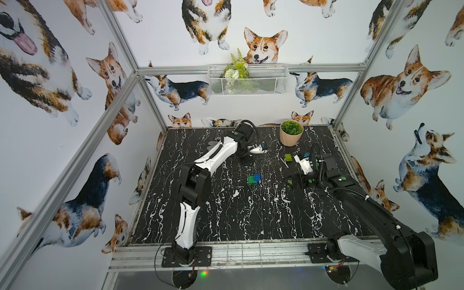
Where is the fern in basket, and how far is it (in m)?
(237, 74), 0.834 m
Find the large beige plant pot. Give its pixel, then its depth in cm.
(291, 130), 106.7 cm
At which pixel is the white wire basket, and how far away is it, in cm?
(263, 78), 86.0 cm
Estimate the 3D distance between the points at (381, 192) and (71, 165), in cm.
127.3
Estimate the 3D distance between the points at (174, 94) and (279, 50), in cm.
64.1
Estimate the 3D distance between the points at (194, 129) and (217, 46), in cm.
56.5
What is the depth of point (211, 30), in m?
0.828
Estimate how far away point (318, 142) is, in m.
1.164
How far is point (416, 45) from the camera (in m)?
0.707
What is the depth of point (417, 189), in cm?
71.0
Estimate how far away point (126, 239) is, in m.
0.845
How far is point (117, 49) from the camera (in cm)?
81.5
